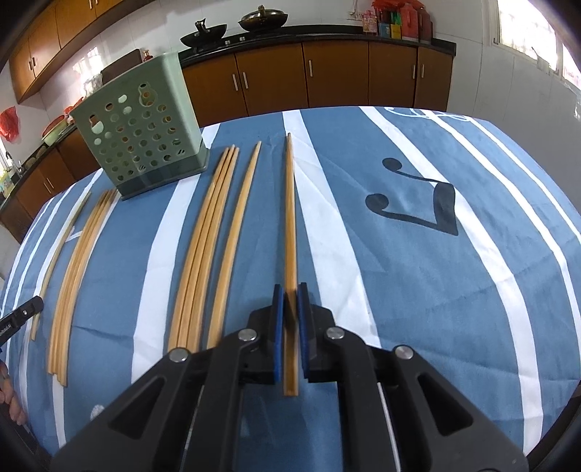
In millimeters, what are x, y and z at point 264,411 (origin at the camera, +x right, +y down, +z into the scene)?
(-13, 92, 90)

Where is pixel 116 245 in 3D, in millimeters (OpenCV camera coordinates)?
(-179, 9, 179)

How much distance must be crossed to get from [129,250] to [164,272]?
0.061m

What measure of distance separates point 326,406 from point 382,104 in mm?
1651

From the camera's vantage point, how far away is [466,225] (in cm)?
14.7

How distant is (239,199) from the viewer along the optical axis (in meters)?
0.186

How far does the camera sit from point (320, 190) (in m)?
0.190

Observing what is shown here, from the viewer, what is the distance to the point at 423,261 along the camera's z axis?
0.134 m

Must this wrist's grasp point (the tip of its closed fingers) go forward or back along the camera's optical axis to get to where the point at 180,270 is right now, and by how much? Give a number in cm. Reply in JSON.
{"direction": "forward", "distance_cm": 2.3}

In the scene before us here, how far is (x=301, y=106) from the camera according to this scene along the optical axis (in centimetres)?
122.4

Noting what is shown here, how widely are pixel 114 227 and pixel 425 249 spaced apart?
30.5 cm

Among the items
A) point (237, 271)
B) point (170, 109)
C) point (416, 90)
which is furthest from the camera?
point (416, 90)

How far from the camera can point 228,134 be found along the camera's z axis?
0.958 ft

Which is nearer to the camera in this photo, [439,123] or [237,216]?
[237,216]

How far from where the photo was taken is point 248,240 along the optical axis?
0.163 meters

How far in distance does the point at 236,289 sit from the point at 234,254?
27 mm

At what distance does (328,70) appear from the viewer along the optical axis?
1.044m

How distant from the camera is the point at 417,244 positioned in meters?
0.144

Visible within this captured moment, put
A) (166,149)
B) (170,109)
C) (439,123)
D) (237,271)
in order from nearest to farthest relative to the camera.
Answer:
(237,271) < (170,109) < (166,149) < (439,123)

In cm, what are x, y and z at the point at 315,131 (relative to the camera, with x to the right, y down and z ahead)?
(3.4, -13.7, 26.7)

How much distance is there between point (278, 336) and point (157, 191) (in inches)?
9.06

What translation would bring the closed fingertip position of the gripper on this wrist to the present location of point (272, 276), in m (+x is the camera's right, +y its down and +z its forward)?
(-0.012, -0.011, 0.013)

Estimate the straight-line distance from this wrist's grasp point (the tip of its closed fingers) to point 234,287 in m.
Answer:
0.039

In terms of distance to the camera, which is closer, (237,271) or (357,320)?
(357,320)

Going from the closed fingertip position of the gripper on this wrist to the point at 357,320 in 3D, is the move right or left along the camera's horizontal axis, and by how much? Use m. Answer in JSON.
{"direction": "right", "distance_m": 0.037}

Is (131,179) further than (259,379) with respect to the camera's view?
Yes
